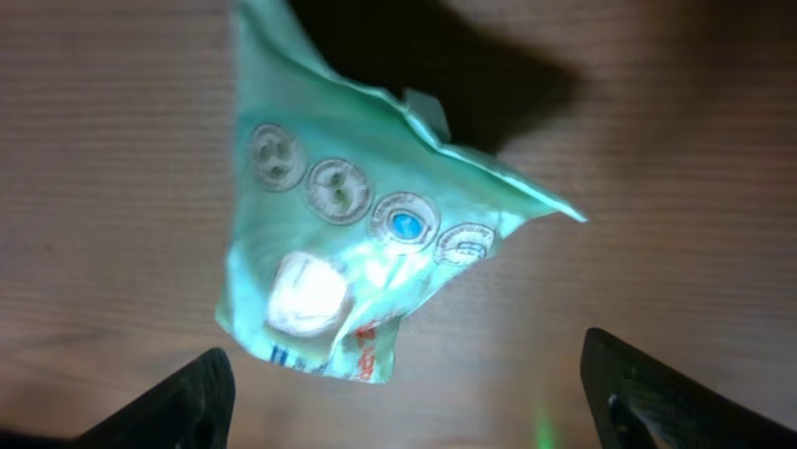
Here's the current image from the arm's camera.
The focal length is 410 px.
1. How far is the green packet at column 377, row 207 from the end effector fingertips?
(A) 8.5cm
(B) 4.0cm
(B) 4.0cm
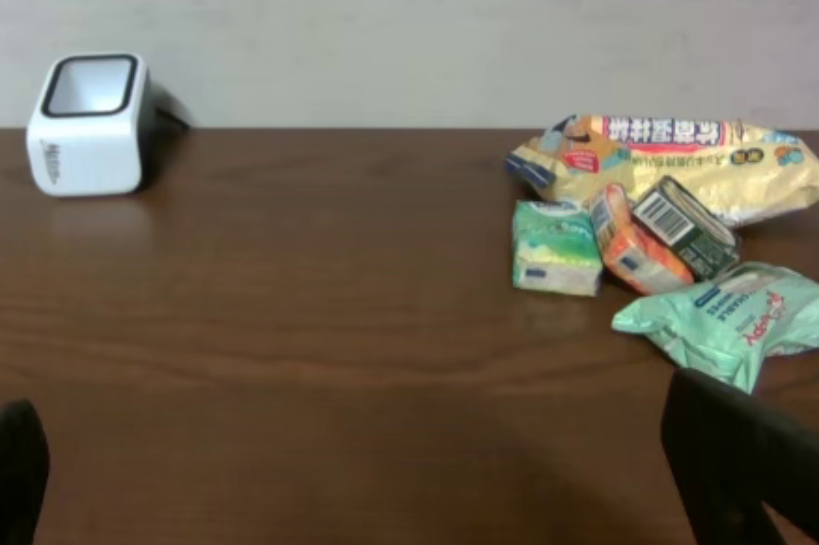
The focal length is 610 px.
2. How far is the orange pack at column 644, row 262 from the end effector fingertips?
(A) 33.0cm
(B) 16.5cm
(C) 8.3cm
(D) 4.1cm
(A) 33.0cm
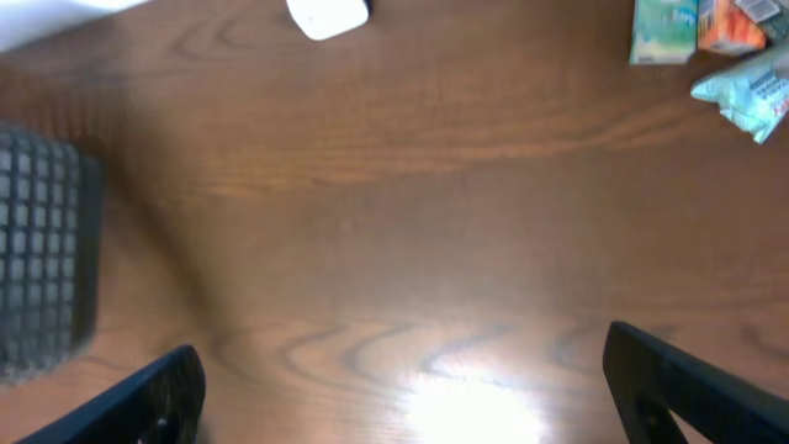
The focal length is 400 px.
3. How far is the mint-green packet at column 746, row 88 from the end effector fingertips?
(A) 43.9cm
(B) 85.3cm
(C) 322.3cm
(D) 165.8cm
(A) 43.9cm
